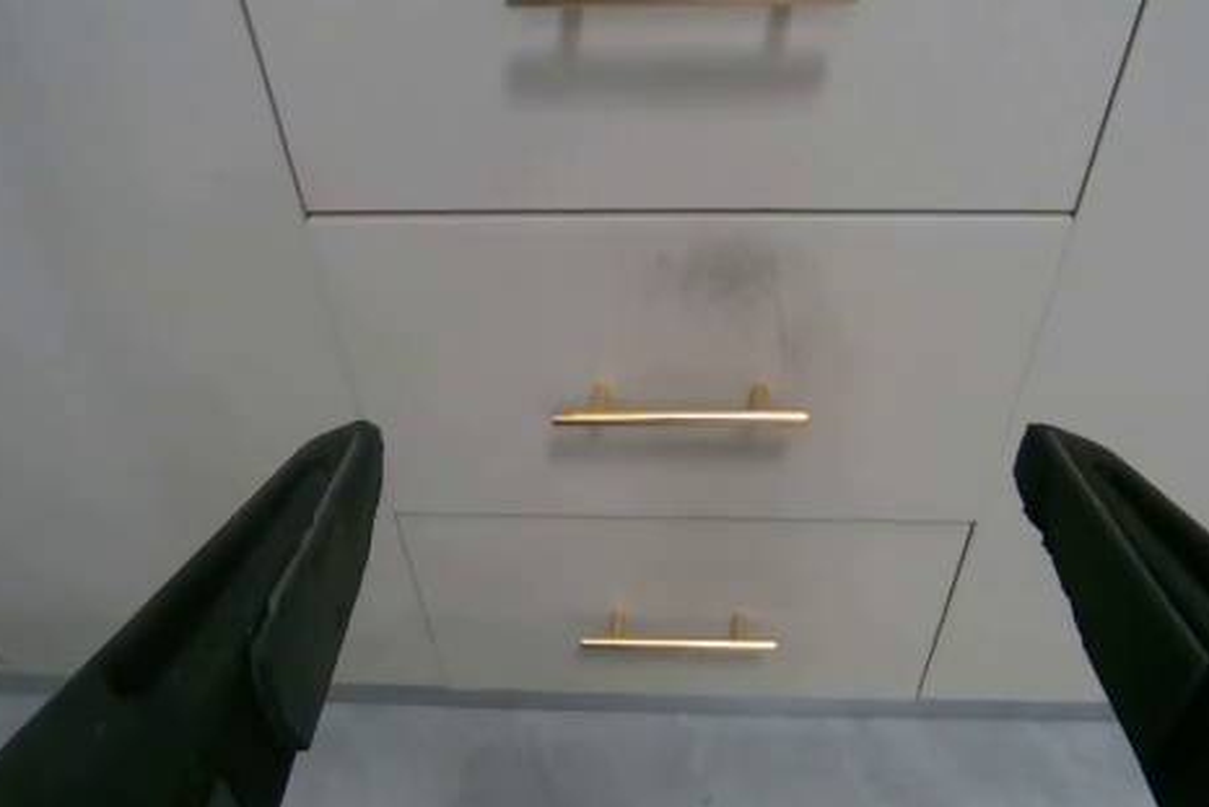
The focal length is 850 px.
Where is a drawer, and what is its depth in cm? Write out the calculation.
Pixel: (465, 105)
Edge pixels: (278, 105), (1103, 105)
Span in the image = 1103 - 278 = 825 px
Actual span ≈ 40.2 cm
Distance = focal length · actual span / span in the image = 850 · 40.2 / 825 = 41.4 cm
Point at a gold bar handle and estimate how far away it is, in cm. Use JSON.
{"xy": [603, 416], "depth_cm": 53.2}
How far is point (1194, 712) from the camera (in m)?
0.085
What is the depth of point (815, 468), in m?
0.582
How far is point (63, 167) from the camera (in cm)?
43.8
